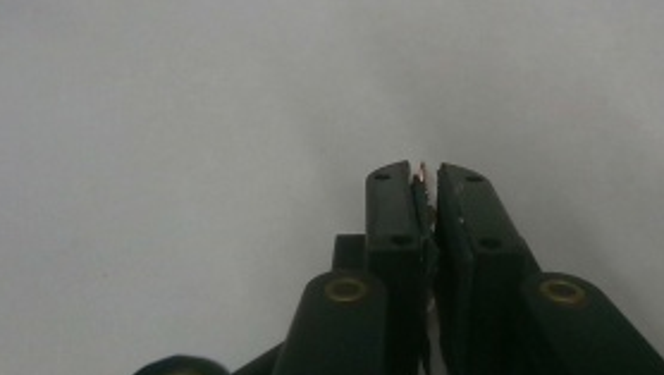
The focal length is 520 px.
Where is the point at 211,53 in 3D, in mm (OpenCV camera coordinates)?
(-32, -36, 140)

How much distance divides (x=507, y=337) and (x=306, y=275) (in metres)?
0.051

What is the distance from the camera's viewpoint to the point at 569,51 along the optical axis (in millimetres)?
132

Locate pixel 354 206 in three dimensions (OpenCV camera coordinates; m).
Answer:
(0.005, 0.004, 0.119)

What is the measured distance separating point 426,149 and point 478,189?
0.037m

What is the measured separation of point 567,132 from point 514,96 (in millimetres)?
16

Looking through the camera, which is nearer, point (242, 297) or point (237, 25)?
point (242, 297)

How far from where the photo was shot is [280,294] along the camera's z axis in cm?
11.3

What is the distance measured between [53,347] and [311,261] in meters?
0.056

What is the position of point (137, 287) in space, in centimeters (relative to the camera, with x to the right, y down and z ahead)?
(-4.2, 2.2, 11.6)

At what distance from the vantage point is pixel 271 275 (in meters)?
0.114

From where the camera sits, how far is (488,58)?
0.437ft

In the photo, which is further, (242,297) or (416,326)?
(242,297)

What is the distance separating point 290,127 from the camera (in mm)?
129

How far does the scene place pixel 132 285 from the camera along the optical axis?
11.6 centimetres

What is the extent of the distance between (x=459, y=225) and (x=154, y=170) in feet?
0.260

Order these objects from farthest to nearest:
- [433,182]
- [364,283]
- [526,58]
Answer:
[526,58], [433,182], [364,283]

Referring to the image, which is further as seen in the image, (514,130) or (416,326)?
(514,130)

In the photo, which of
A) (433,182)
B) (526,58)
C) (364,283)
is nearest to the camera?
(364,283)

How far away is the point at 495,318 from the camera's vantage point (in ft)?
0.234

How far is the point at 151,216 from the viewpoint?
122 mm

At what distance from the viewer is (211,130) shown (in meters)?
0.130

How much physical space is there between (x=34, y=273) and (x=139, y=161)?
33mm
